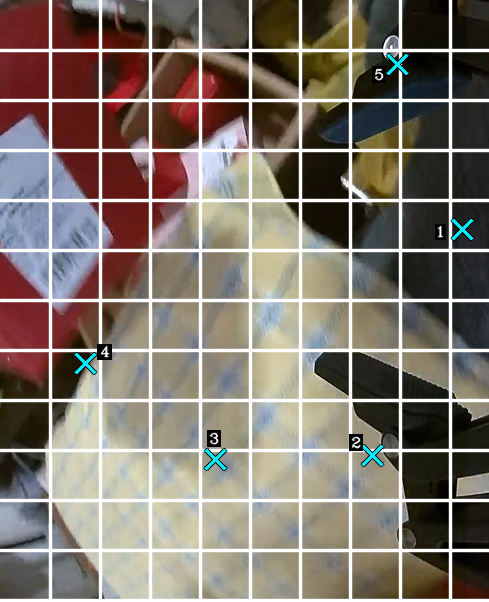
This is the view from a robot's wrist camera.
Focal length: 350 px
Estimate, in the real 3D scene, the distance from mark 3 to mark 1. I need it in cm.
18.7 centimetres
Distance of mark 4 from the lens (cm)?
52.6 centimetres
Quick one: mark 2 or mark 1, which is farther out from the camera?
mark 2
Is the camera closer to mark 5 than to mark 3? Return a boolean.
true
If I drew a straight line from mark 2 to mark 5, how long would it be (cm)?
16.0 centimetres
